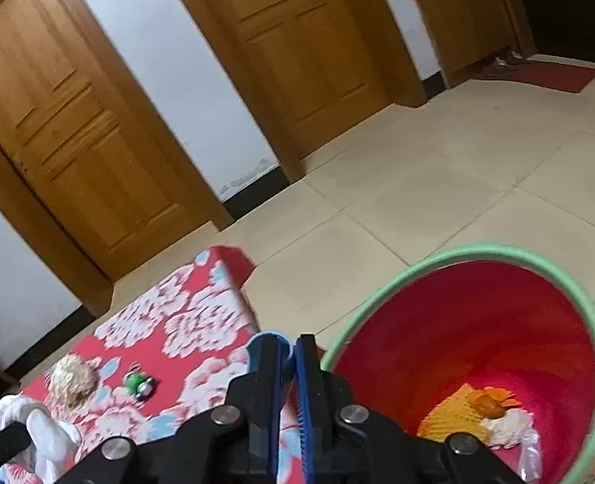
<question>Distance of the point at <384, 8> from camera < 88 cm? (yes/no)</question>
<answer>no</answer>
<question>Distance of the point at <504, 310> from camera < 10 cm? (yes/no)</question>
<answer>no</answer>
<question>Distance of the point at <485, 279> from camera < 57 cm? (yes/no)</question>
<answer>yes</answer>
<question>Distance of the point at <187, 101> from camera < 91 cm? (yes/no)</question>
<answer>no</answer>
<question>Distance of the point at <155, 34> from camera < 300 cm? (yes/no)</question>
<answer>yes</answer>
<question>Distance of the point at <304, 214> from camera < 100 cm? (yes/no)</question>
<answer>no</answer>
